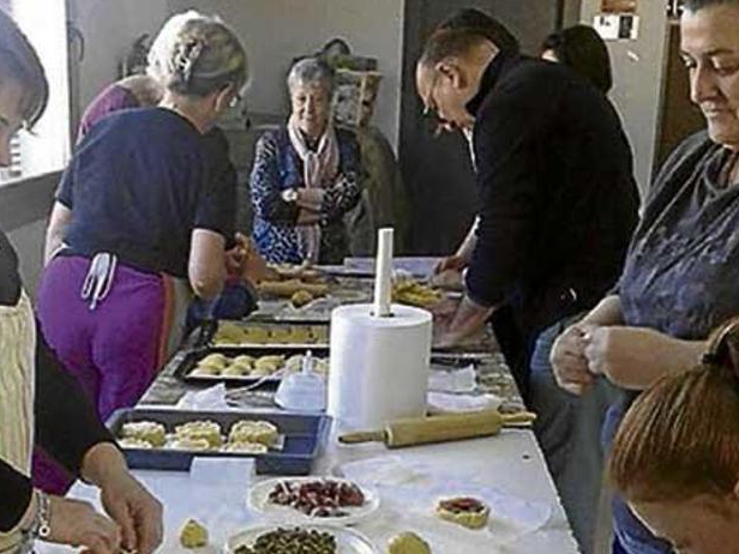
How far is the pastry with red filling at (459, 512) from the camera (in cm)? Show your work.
Opposite edges: (437, 502), (488, 519)
Actual size ~ 7.1 cm
Apparent size = sqrt((488 - 437)**2 + (519 - 502)**2) = 54 px
Focal length ~ 1130 px
Depth = focal length * actual size / apparent size = 1130 * 7.1 / 54 = 148.6 cm
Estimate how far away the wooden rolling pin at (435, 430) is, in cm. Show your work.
Opposite edges: (338, 440), (533, 416)
Actual size ~ 31.1 cm
Apparent size = sqrt((533 - 338)**2 + (440 - 416)**2) = 196 px
Depth = focal length * actual size / apparent size = 1130 * 31.1 / 196 = 179.3 cm
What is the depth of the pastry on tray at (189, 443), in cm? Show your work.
Opposite edges: (166, 443), (211, 445)
Actual size ~ 6.8 cm
Apparent size = sqrt((211 - 166)**2 + (445 - 443)**2) = 45 px
Depth = focal length * actual size / apparent size = 1130 * 6.8 / 45 = 170.8 cm
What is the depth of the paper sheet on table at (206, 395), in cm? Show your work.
Opposite edges: (175, 406), (230, 406)
Actual size ~ 9.7 cm
Apparent size = 230 - 175 = 55 px
Depth = focal length * actual size / apparent size = 1130 * 9.7 / 55 = 199.3 cm
